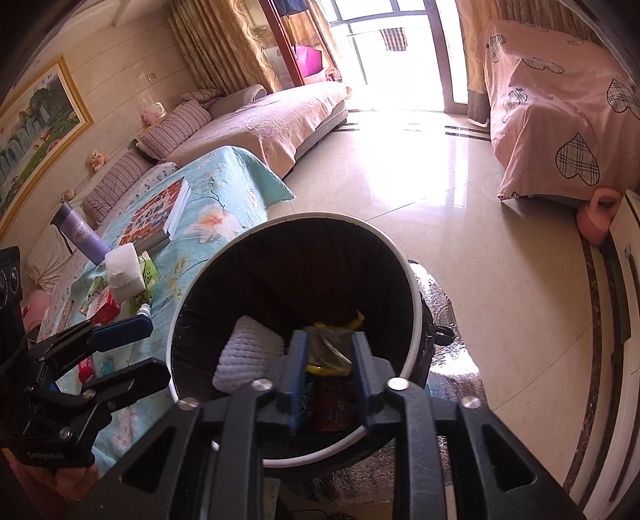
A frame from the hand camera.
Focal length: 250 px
Input: please estimate depth for pixel (327, 450)
(Unit: centimeters) Write numbers in words.
Output: ten centimetres
Input: what is distance of pixel (357, 105) to the camera
(Unit: centimeters) Write numbers in words.
Output: two hundred two centimetres
Input: I'd like the distance from the camera to pixel (221, 227). (Unit: centimeters) Write numbers in words.
Output: thirty-two centimetres
Input: In this image, which is closer: pixel (445, 407) or pixel (485, 351)?
Output: pixel (445, 407)
Input: From the camera's point of view, is pixel (219, 126) or pixel (371, 69) farther away?
Output: pixel (371, 69)
Input: Estimate the true distance between pixel (219, 126) and pixel (357, 105). (Unit: centimeters) Write numbers in words.
Output: one hundred thirty-seven centimetres
Input: Distance between pixel (445, 407) and pixel (371, 69) please
(Unit: centimeters) Write numbers in words.
Output: three hundred sixty centimetres
